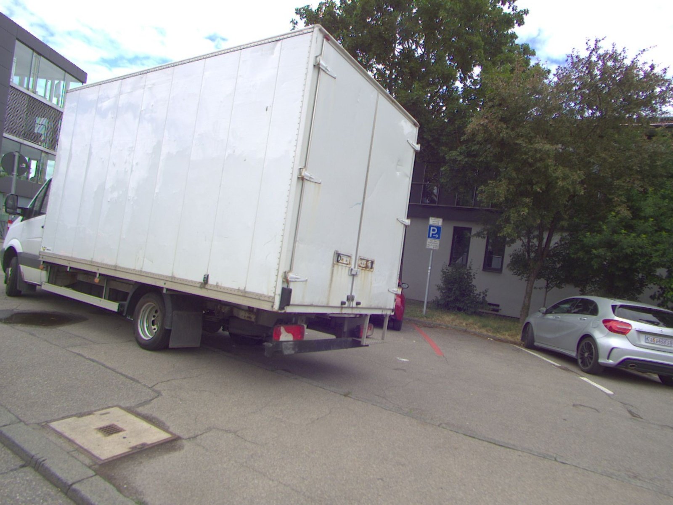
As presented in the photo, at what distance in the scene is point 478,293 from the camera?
17740 mm

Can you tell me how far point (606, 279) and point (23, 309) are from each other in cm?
1377

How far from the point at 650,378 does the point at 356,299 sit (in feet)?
23.1

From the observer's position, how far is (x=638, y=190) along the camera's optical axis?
9871mm

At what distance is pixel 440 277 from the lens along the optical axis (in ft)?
61.2

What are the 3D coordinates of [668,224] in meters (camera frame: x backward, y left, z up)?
(-9.73, -8.10, 0.65)

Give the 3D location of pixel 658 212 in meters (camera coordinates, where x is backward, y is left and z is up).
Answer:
(-9.72, -7.83, 0.93)

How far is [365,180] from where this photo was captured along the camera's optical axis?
15.4ft

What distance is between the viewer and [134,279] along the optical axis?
5096 millimetres

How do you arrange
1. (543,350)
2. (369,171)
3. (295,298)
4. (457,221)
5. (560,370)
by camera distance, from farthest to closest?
1. (457,221)
2. (543,350)
3. (560,370)
4. (369,171)
5. (295,298)

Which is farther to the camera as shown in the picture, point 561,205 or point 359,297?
point 561,205

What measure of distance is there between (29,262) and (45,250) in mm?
1049

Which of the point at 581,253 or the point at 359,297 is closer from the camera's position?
the point at 359,297

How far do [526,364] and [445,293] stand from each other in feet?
25.8

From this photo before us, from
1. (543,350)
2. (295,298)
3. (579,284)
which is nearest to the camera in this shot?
(295,298)

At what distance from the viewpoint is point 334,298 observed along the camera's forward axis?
4370 mm

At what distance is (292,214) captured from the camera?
381cm

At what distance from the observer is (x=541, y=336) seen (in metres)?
9.32

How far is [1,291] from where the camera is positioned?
7.98 meters

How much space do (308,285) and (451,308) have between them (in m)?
12.1

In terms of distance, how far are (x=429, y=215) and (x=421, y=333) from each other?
10339 mm

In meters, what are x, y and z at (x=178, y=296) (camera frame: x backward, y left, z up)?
(-4.95, 1.84, -0.50)

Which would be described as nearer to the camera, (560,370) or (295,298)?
(295,298)
